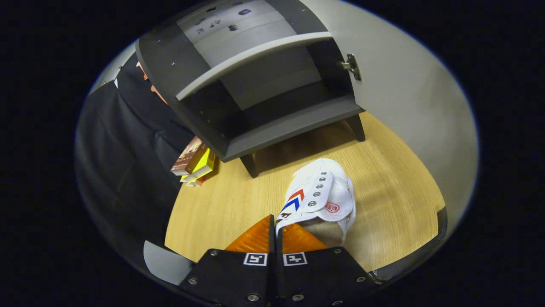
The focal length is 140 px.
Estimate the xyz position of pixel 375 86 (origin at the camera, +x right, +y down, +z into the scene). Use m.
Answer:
(0.159, -0.134, 0.150)

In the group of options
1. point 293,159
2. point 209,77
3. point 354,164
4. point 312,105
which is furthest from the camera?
point 293,159

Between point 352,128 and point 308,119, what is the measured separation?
121 millimetres

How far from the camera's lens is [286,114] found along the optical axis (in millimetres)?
362

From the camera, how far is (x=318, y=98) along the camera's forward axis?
0.355 metres

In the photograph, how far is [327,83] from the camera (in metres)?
0.409

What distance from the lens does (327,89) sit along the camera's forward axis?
0.373m

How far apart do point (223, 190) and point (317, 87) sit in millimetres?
523

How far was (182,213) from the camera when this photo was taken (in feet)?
1.462

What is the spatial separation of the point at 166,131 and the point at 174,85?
839 millimetres

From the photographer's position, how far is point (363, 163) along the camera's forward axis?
0.950ft

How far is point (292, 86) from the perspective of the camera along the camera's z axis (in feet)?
1.578

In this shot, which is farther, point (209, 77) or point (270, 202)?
point (270, 202)

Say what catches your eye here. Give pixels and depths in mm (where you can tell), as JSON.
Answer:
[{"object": "white shoe", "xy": [319, 192]}, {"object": "cabinet", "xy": [255, 106], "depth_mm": 505}, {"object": "wooden floor", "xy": [383, 179], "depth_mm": 239}]

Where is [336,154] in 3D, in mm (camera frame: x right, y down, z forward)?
(156, -14, 341)

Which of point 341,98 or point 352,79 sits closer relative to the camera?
point 352,79

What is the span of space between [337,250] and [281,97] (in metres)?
0.517

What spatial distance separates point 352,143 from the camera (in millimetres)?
339
